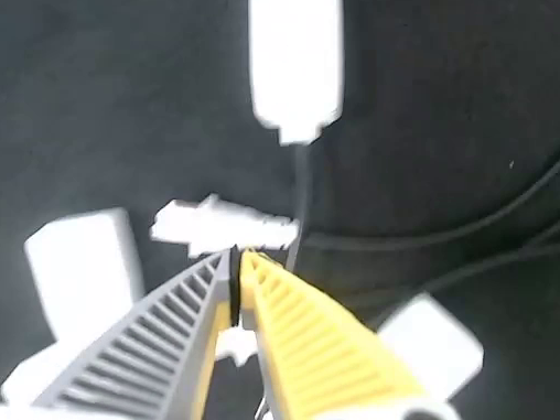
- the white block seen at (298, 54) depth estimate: 17.6 cm.
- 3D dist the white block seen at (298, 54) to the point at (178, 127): 6.1 cm.
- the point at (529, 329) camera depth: 20.0 cm.
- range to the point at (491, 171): 19.6 cm.
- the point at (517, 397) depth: 20.3 cm.
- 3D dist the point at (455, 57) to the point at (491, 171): 4.6 cm.
